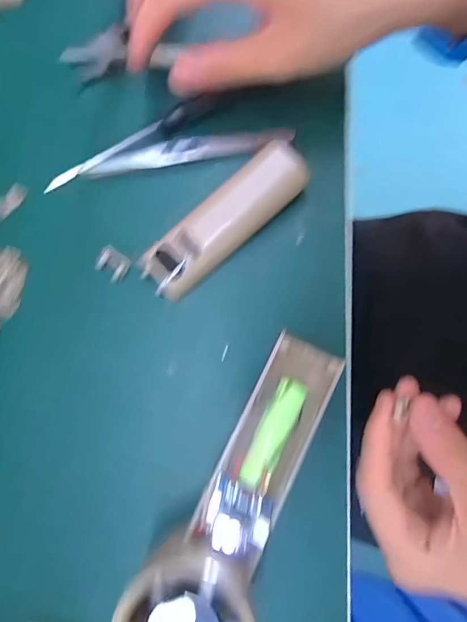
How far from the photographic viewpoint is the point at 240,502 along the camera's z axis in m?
0.188

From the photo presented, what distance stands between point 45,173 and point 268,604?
0.350 meters

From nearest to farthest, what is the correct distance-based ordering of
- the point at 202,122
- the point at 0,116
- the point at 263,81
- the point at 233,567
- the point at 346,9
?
the point at 233,567
the point at 346,9
the point at 263,81
the point at 202,122
the point at 0,116

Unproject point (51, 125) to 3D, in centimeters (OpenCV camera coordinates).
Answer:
(-14.3, -14.6, 32.6)

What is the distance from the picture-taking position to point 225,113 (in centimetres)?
25.6

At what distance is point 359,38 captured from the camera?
0.705ft

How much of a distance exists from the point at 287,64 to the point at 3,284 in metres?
0.202

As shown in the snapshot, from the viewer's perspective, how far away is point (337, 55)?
0.220m

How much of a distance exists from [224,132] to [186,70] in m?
0.043

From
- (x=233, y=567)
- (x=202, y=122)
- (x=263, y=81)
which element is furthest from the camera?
(x=202, y=122)

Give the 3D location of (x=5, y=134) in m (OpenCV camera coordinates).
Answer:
(-0.176, -0.136, 0.319)

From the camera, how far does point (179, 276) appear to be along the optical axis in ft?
0.753

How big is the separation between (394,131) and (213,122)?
0.202 metres

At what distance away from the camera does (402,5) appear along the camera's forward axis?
0.207 meters

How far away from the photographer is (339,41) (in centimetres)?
21.5

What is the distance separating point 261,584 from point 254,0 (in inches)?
12.82

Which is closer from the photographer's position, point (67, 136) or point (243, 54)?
point (243, 54)

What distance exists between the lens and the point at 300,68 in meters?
0.224

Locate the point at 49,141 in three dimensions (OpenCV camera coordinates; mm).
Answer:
(-147, -135, 330)

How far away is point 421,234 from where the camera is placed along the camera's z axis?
375mm

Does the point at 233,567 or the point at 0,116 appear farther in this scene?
the point at 0,116

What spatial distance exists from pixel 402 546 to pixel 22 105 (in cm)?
37.9

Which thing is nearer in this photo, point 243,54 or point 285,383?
point 285,383
